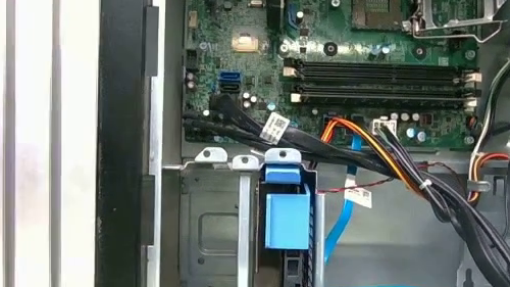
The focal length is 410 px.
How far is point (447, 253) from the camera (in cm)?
35.6
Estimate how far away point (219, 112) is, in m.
0.320
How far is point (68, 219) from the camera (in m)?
0.349
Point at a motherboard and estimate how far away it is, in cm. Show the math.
Location: (303, 1)
Edge pixels: (186, 25), (462, 32)
Apparent size = sqrt((462 - 186)^2 + (32 - 25)^2) = 276 px
Real size ≈ 22.7 cm
Depth = focal length * real size / apparent size = 410 * 22.7 / 276 = 33.7 cm
